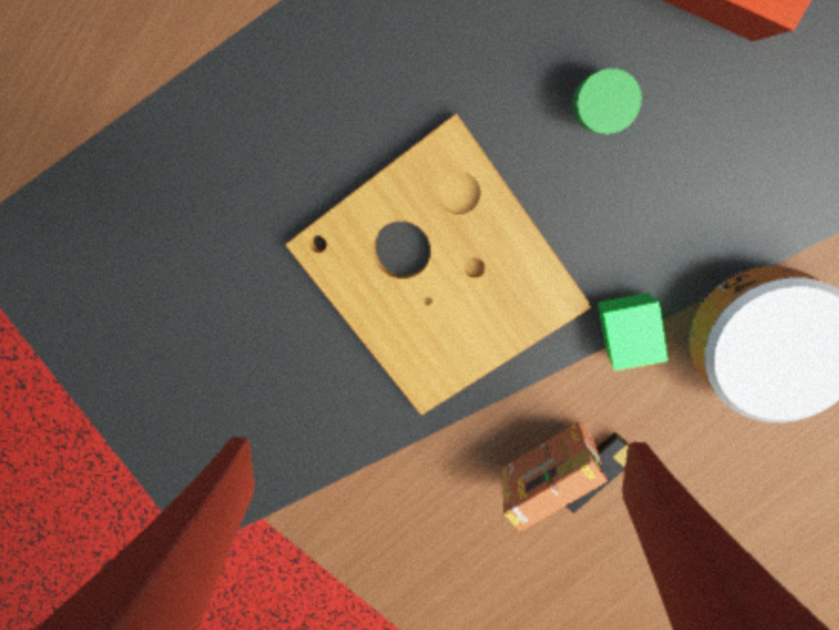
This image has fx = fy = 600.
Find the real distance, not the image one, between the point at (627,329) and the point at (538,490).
about 107 mm
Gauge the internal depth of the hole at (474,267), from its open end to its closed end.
about 7 mm
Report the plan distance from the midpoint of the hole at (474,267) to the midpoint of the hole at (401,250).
about 44 mm
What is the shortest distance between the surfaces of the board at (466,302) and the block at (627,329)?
about 5 mm
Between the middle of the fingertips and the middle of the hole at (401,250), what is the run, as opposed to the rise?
about 38 mm
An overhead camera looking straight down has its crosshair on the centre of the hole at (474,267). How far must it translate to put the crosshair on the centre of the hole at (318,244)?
about 94 mm
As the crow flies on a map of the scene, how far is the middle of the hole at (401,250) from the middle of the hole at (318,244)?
about 50 mm
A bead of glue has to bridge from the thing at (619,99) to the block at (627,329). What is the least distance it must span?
about 98 mm
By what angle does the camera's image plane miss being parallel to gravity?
about 70 deg
